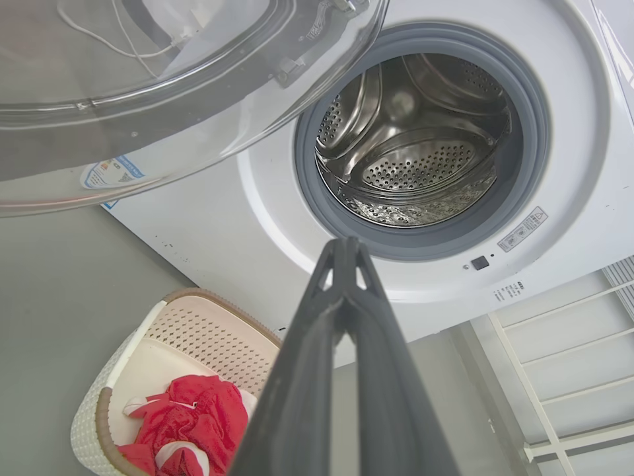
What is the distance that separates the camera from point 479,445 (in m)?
1.293

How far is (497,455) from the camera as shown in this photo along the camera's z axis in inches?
53.83

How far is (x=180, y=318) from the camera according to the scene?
0.524m

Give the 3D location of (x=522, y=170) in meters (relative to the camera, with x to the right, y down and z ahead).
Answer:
(0.283, -0.093, 0.414)

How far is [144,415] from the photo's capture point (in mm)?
461

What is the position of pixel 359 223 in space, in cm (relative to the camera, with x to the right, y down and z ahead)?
(7.2, -2.6, 54.1)

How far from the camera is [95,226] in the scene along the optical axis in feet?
1.914

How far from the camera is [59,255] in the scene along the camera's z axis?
521 mm

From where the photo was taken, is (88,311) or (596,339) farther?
(596,339)

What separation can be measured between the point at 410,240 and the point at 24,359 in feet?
1.828

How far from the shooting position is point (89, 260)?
55.0 cm

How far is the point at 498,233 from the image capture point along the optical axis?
1.559 feet

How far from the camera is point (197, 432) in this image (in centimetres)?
44.0

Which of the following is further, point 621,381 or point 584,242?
point 621,381

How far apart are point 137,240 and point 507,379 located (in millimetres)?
1801

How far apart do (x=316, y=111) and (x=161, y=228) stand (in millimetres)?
338

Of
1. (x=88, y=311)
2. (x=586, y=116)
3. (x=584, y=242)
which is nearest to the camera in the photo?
(x=586, y=116)

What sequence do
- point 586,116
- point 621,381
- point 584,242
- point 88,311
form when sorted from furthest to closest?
point 621,381, point 88,311, point 584,242, point 586,116

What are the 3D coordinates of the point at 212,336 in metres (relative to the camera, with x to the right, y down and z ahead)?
(-0.171, 0.162, 0.559)

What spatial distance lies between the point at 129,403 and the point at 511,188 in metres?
0.621

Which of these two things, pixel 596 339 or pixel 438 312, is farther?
pixel 596 339

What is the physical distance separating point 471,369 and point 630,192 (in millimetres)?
1502

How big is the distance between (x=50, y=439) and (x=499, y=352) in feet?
6.074
